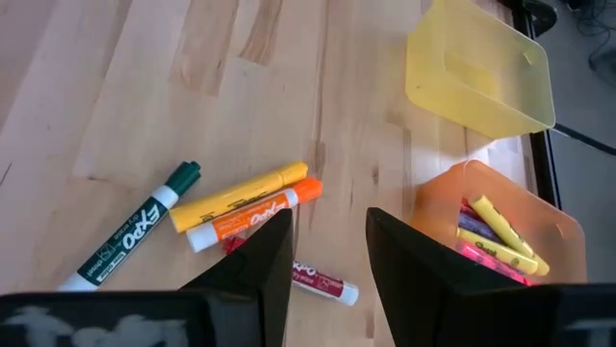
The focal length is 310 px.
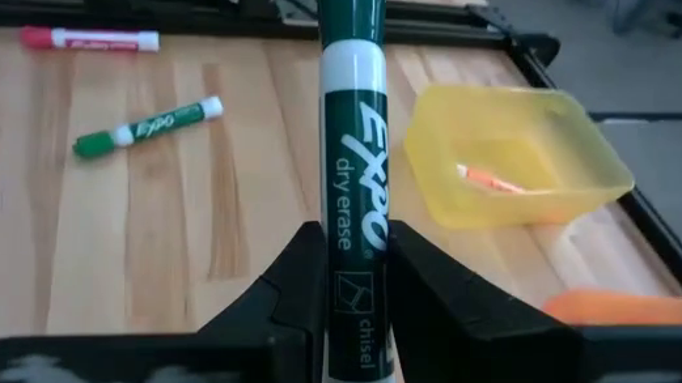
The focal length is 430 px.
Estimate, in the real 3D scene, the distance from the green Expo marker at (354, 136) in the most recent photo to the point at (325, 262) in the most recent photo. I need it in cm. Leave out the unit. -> 2.8
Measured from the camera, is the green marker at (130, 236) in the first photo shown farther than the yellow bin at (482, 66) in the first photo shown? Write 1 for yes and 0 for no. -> 0
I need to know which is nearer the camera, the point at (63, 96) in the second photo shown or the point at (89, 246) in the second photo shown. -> point at (89, 246) in the second photo shown
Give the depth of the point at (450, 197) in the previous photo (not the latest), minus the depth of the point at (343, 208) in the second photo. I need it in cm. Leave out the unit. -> 19.6
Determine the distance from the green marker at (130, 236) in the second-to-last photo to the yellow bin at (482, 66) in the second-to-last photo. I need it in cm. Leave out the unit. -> 48.9
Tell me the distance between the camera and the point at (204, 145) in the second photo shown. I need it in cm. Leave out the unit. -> 36.8
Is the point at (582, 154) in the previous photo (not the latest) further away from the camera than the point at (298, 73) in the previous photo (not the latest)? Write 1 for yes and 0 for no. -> 1
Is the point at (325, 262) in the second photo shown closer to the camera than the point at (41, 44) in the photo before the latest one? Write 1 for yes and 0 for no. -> 1
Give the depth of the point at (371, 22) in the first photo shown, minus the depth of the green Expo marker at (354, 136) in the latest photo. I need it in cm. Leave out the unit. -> 29.5
